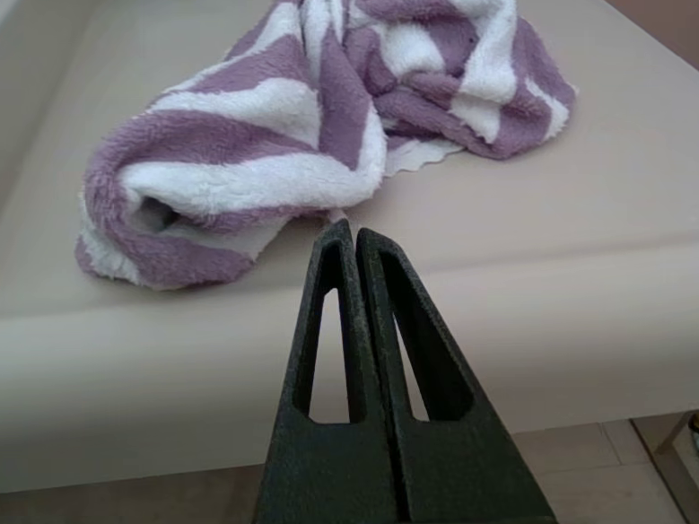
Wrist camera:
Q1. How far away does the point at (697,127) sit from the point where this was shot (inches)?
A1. Approx. 11.6 inches

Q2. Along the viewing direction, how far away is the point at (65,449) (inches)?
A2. Approx. 8.3 inches

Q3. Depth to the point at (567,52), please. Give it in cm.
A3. Approx. 35.1 centimetres

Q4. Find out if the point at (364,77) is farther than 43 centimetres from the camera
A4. No

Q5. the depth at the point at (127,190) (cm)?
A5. Approx. 17.0 centimetres

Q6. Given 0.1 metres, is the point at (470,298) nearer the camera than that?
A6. No

